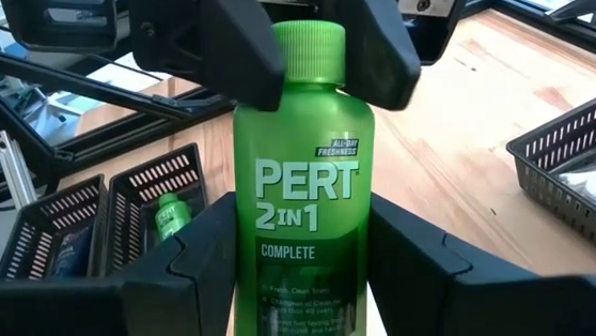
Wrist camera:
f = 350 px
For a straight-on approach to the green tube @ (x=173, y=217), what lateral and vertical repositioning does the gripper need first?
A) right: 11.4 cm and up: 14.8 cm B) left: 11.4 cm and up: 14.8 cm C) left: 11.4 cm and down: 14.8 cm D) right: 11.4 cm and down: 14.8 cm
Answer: C)
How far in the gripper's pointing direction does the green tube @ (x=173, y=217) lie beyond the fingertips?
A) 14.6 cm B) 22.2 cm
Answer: B)
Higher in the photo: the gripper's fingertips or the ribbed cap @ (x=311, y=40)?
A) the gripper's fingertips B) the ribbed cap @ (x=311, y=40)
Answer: B)
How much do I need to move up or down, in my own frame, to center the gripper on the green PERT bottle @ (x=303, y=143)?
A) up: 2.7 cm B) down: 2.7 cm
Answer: A)
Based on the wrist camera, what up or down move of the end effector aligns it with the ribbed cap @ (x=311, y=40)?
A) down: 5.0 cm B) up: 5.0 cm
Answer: B)
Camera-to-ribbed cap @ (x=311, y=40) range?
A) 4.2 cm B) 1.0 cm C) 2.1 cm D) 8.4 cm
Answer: D)
